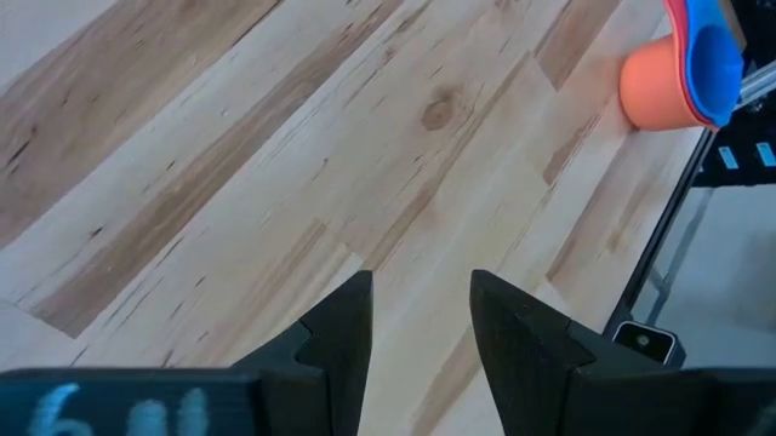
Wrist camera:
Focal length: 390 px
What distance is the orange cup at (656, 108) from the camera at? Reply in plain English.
From the viewpoint of this photo, the orange cup at (656, 108) is 334mm away.
